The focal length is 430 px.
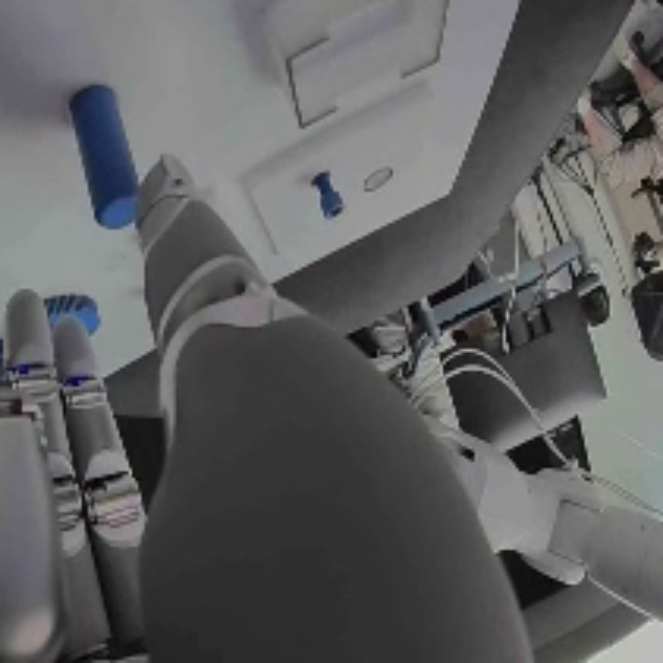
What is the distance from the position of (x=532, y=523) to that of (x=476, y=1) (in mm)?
438

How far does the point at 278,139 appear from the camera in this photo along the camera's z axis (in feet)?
0.687

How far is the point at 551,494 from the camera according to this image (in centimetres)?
49.6

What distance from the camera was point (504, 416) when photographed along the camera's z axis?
151.8cm

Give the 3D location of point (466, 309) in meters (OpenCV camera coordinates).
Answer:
(0.472, -0.066, 1.487)

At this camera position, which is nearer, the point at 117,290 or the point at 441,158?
the point at 117,290

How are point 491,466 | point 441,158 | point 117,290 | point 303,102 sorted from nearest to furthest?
1. point 303,102
2. point 117,290
3. point 441,158
4. point 491,466

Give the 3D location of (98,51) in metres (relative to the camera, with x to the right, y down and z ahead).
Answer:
(-0.070, -0.078, 0.115)

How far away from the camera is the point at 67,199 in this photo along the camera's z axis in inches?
6.32

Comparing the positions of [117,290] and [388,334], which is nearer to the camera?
[117,290]

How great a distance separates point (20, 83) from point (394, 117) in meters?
0.184

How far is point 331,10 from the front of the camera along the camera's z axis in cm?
13.7

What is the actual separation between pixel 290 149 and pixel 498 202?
0.344 m

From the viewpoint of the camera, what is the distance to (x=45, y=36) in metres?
0.098

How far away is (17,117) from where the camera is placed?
11.3cm

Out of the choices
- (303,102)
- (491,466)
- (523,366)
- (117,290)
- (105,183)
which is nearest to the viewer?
(105,183)

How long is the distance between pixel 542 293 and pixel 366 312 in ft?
3.973

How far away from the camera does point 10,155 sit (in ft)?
0.399

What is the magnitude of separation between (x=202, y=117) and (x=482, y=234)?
0.480 m

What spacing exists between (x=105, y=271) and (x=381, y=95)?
0.175 m

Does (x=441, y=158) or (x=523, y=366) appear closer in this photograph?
(x=441, y=158)

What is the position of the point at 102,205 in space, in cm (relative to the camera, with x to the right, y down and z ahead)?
(-6.3, -3.1, 10.7)

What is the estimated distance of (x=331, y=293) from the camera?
1.686ft
